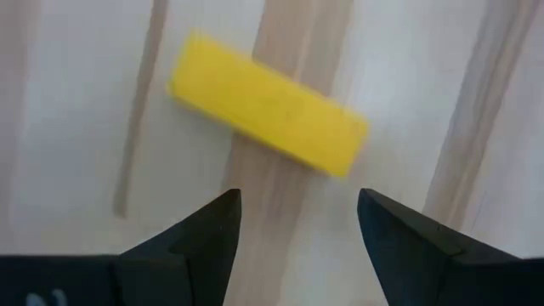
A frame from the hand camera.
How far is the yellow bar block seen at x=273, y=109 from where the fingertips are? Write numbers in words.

Four centimetres

